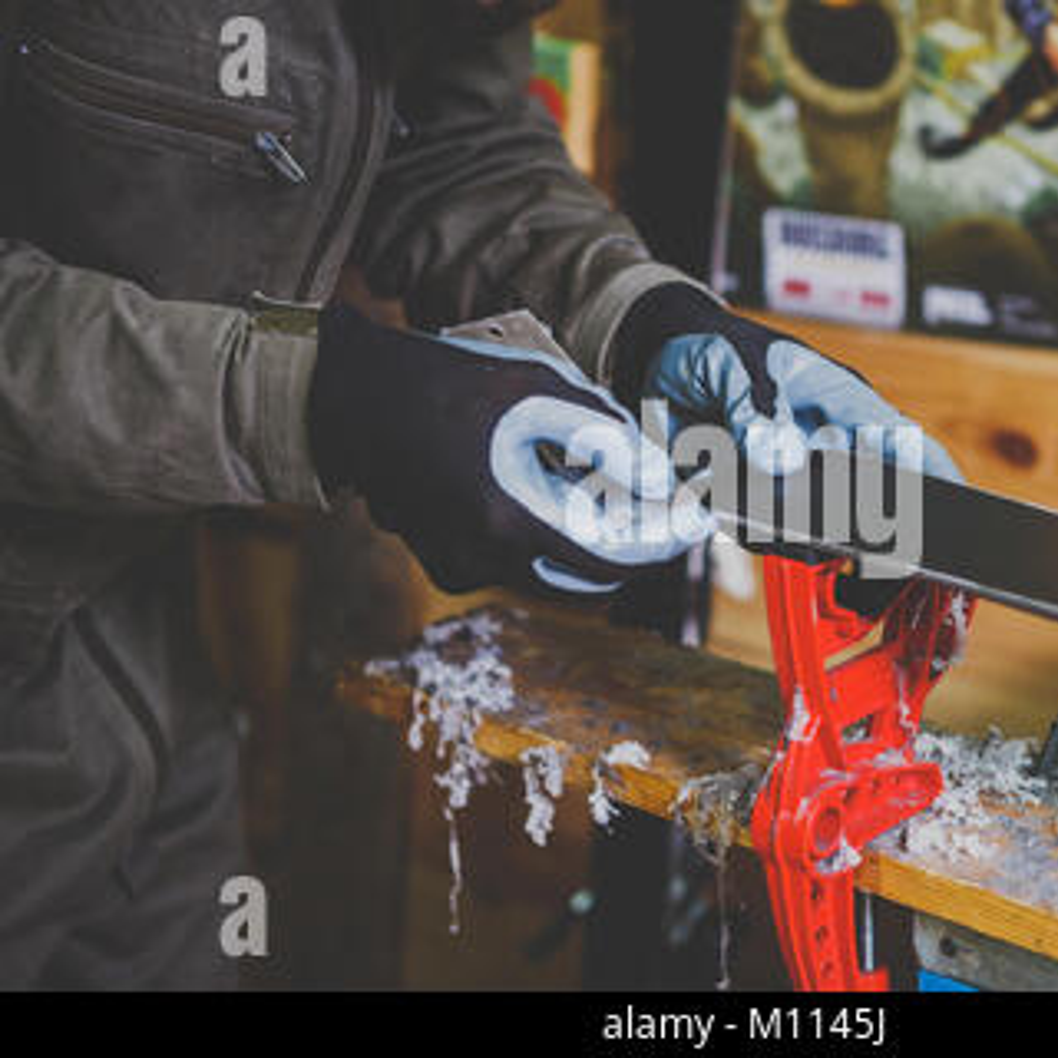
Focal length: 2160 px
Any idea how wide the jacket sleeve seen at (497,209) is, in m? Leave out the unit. 0.131
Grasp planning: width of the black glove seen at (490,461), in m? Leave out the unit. 0.109
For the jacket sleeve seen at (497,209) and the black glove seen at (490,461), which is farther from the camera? jacket sleeve
